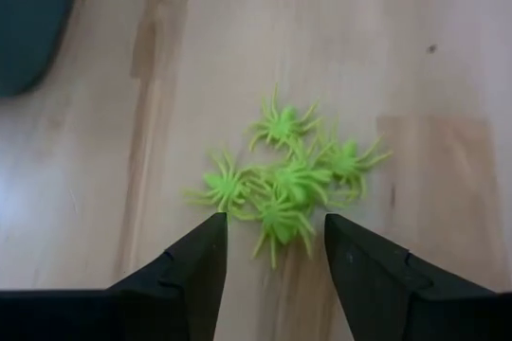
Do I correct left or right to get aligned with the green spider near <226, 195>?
Confirmed: left.
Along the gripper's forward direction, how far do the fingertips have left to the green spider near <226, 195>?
That'd be 1.5 cm.
